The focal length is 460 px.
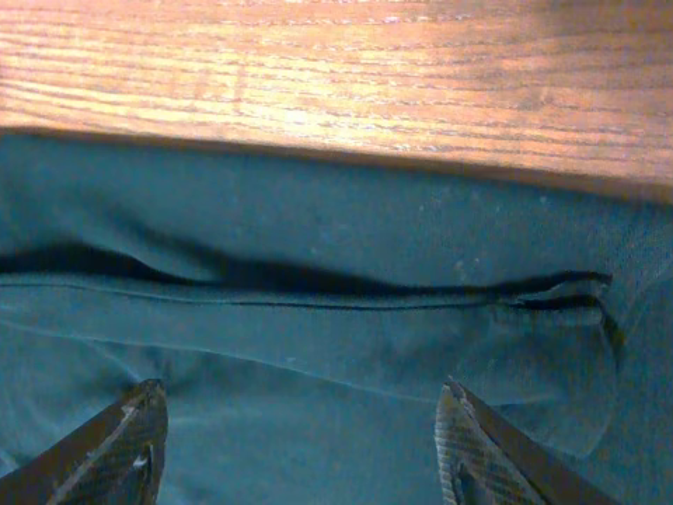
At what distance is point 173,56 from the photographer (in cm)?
23.5

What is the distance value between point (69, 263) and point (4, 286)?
39 mm

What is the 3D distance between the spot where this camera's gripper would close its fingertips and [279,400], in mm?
178

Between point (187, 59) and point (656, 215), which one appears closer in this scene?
point (656, 215)

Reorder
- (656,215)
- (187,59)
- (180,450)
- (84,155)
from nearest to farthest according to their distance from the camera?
1. (656,215)
2. (187,59)
3. (84,155)
4. (180,450)

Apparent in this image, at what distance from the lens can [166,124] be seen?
0.802 ft

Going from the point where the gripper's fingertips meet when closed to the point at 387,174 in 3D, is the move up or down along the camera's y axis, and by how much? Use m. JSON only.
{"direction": "up", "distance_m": 0.073}

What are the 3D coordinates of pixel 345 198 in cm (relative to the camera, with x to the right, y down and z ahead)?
(0.4, -2.8, 23.4)

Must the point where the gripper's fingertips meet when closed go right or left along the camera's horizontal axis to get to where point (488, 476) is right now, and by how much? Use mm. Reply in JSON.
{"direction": "right", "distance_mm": 31}

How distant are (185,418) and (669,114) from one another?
29.7 centimetres

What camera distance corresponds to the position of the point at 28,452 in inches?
12.32

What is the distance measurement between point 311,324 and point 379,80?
0.124 m

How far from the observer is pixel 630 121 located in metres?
0.204

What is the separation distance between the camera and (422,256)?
0.764 feet

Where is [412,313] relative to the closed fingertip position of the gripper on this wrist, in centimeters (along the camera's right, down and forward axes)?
(4.4, -0.4, 13.3)

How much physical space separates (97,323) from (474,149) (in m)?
0.226

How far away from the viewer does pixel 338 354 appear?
0.772 ft

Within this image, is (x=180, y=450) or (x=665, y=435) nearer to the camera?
(x=665, y=435)

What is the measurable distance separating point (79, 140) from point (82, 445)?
0.802 ft

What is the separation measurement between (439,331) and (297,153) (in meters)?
0.114

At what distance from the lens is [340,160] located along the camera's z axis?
0.231 m

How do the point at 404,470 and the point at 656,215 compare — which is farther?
the point at 404,470

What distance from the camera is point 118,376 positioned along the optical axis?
28.3 cm

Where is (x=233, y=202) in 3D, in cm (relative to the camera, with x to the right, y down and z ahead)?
(-5.7, -2.7, 24.6)

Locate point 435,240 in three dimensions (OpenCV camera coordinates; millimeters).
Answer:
(48, -6, 230)

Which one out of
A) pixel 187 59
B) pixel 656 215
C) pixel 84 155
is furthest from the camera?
pixel 84 155

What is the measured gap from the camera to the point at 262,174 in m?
0.240
